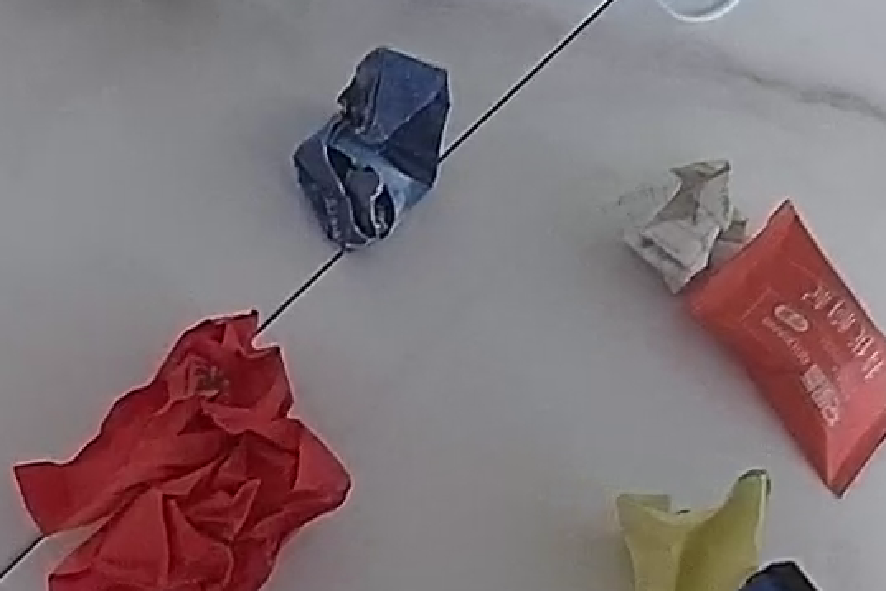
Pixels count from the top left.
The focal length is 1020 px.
**Question:** Suppose you stand behind the camera facing the same way. Which shoulder, left or right, is the orange wrapper closer to?
**Answer:** Right

**Question:** Which way, left or right, would the blue wad at pixel (375, 147) travel in the picture if someone kicked it straight away from the yellow wad at pixel (688, 576)?
**Answer:** Left

**Question:** If the robot shifts sideways to the camera's left, does it go toward or away from the orange wrapper?
**Answer:** Away from

**Question:** Does nudging the yellow wad at pixel (688, 576) on its right side, as the camera sees it, move it closer or farther, relative to the blue wad at pixel (375, 147)?
**Answer:** Closer

**Question:** Which side of the image centre is crowded by the red crumpled paper at pixel (190, 494), left or right?
**Answer:** Left

